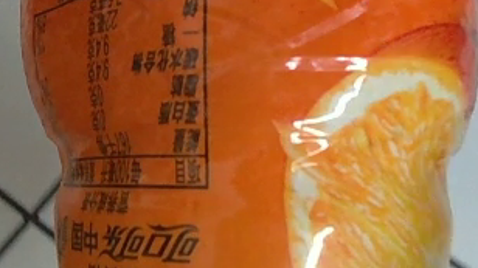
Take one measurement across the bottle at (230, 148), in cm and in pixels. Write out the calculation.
True size ≈ 4.3 cm
Edge pixels: (58, 148), (455, 148)
Apparent size = 455 - 58 = 397 px
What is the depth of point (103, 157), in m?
0.062
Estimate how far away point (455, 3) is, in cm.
6.5
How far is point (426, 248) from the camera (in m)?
0.063
